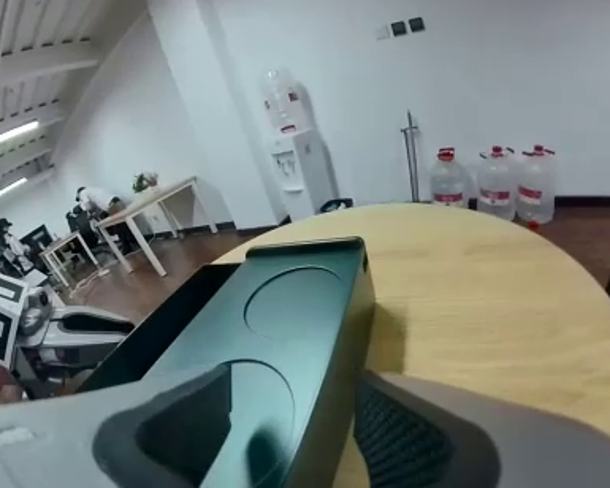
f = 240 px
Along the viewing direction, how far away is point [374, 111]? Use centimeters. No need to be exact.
155cm

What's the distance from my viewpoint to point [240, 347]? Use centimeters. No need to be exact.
16cm

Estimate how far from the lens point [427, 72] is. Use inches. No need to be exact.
51in

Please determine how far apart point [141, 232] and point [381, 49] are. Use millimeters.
4221mm

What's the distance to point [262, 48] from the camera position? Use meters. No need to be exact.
1.53m

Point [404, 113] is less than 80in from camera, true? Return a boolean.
true

